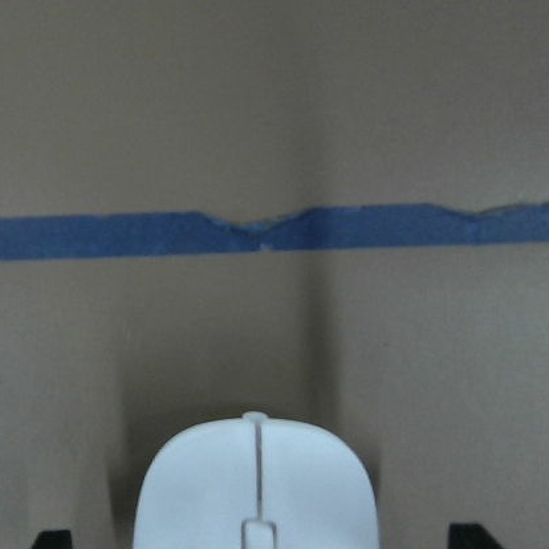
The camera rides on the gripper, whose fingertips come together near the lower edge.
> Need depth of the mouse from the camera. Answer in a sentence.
The camera's distance to the mouse comes out to 14.0 centimetres.
